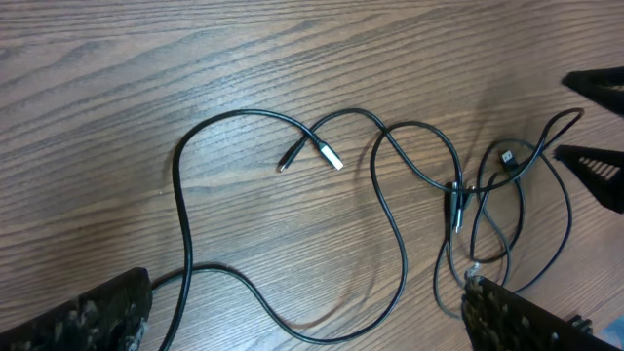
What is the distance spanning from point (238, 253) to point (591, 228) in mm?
561

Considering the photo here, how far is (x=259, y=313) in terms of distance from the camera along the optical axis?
304 mm

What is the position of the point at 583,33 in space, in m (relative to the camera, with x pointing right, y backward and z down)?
(0.394, -0.458, -0.208)

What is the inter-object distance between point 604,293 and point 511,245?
0.272 m

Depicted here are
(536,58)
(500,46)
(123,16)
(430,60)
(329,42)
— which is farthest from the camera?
(536,58)

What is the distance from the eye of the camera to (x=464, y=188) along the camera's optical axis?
384 millimetres

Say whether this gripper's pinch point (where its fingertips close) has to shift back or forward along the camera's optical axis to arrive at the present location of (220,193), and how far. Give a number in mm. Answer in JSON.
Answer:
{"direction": "forward", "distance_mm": 186}

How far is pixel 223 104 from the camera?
0.276 meters

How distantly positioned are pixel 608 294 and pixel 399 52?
0.575 metres

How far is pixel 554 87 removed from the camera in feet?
1.453

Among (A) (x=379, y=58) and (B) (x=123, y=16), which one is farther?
(A) (x=379, y=58)

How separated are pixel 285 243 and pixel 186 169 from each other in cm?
11.4

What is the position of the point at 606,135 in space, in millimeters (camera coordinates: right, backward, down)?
(470, -501, -66)

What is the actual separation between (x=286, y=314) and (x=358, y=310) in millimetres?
84

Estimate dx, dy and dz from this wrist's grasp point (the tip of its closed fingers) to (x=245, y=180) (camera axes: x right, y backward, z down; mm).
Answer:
(-61, -194, -29)

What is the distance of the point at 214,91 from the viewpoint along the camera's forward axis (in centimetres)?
27.3

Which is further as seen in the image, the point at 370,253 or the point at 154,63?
the point at 370,253

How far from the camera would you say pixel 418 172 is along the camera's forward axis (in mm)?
357

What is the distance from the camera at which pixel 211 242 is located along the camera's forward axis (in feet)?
0.924

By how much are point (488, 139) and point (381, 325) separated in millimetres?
265

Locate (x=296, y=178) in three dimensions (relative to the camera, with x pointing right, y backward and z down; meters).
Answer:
(-0.016, -0.308, 0.003)

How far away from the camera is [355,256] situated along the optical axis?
340 millimetres

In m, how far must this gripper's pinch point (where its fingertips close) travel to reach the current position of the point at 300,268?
0.230

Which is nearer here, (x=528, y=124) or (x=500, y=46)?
(x=500, y=46)

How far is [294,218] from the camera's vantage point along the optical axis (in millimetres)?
311

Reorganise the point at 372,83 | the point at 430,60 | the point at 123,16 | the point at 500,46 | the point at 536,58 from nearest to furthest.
1. the point at 123,16
2. the point at 372,83
3. the point at 430,60
4. the point at 500,46
5. the point at 536,58

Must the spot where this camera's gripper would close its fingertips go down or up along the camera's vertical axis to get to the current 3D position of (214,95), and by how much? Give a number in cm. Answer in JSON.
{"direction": "up", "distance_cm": 10.4}
